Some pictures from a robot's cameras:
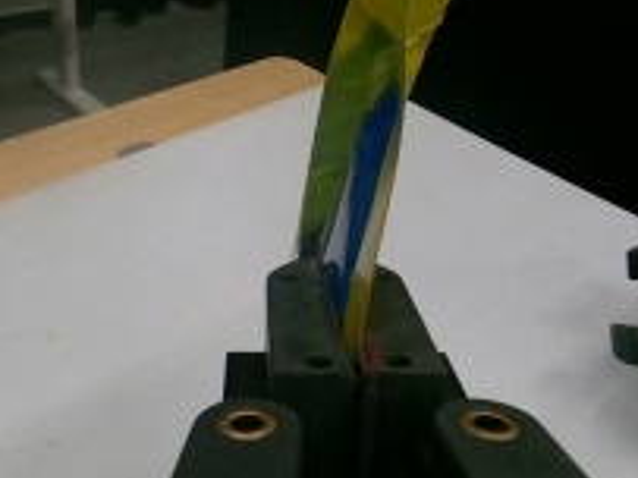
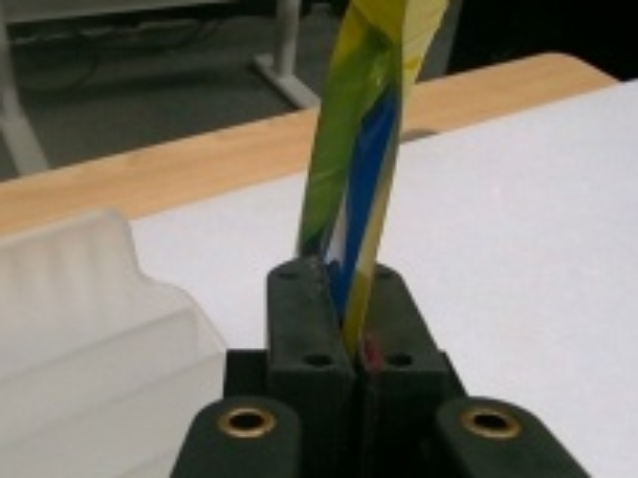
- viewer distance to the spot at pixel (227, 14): 202.0 cm
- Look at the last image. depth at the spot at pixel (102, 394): 25.2 cm
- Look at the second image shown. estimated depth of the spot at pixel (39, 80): 173.4 cm
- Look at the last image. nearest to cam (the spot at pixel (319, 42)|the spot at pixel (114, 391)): the spot at pixel (114, 391)
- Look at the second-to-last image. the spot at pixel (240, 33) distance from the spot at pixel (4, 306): 118.8 cm
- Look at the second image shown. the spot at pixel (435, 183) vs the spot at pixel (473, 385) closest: the spot at pixel (473, 385)
